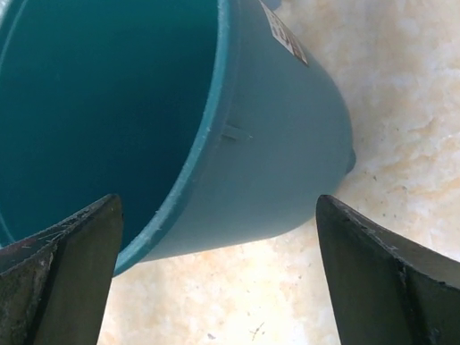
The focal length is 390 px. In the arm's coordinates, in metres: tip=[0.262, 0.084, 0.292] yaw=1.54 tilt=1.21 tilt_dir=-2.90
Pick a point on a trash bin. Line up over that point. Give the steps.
Trash bin: pixel (158, 99)
Going straight down, the gripper lands at: (390, 228)
Gap right in the picture ≈ -0.194 m
Gap up in the picture ≈ 0.135 m
Picture right, in the arm's axes = (cos(yaw), sin(yaw)) = (cos(1.54), sin(1.54)) = (0.031, 1.000)
Picture up, in the arm's axes = (-sin(yaw), cos(yaw)) = (-1.000, 0.031)
Move = gap right * picture right + gap up * picture up = -0.194 * (0.031, 1.000) + 0.135 * (-1.000, 0.031) = (-0.141, -0.190) m
Target = tip + move = (0.262, 0.084) + (-0.141, -0.190) = (0.121, -0.106) m
Length of the move = sqrt((-0.141)^2 + (-0.190)^2) = 0.237 m
Lined up already (within 0.02 m)? 0.237 >= 0.02, so no
